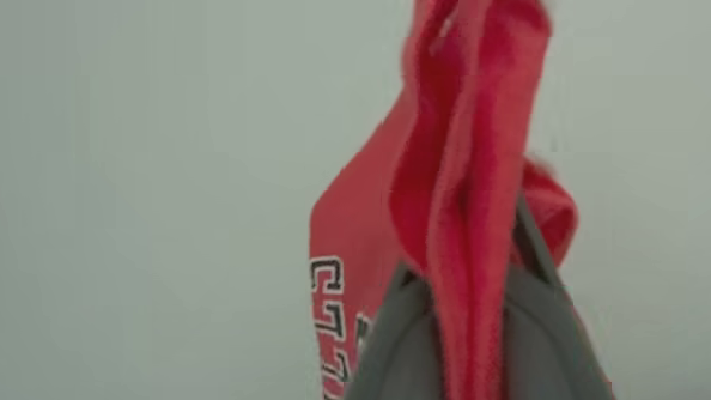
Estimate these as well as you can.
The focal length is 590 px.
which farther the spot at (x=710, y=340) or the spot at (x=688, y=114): the spot at (x=710, y=340)
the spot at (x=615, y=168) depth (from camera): 0.473 meters
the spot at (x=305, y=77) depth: 0.463 meters
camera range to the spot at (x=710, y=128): 0.453 meters
